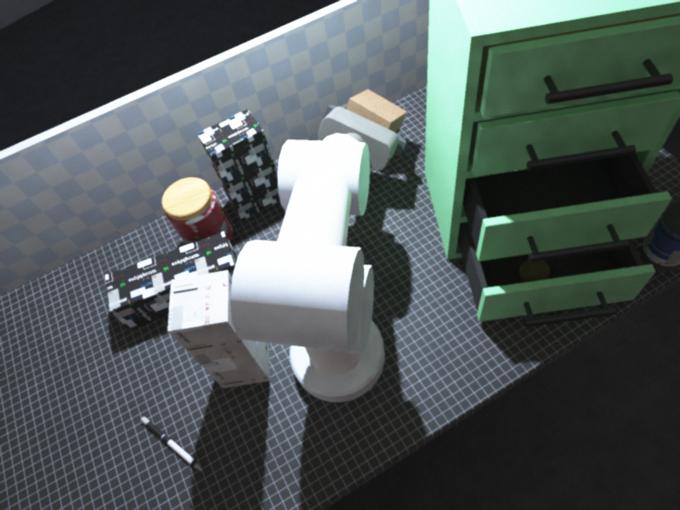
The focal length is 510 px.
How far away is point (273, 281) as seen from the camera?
48.2cm

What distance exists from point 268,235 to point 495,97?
1.607 feet

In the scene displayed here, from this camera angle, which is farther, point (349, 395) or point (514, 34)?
point (349, 395)

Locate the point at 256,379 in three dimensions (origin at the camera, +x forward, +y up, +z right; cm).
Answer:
(75.1, -18.5, -12.4)

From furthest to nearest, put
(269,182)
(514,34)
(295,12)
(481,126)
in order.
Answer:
(295,12) → (269,182) → (481,126) → (514,34)

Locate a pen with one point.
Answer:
(171, 444)

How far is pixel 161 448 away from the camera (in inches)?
28.67

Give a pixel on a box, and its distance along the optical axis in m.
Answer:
(242, 162), 0.836 m

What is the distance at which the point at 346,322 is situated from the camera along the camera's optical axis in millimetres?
470

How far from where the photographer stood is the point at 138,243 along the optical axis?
36.88 inches

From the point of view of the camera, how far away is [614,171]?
2.386 feet

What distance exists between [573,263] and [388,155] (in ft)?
1.11

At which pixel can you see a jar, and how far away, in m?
(195,211), 0.802 m

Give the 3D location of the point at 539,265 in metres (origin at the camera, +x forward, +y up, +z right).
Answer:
(0.746, -0.016, 0.294)

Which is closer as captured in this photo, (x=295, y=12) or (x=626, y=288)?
(x=626, y=288)

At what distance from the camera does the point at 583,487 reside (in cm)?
124.5

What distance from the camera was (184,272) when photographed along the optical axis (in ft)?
2.63

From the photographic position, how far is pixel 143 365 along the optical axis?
31.56 inches

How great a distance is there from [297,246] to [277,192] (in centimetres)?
43.8

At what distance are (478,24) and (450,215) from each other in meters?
0.30
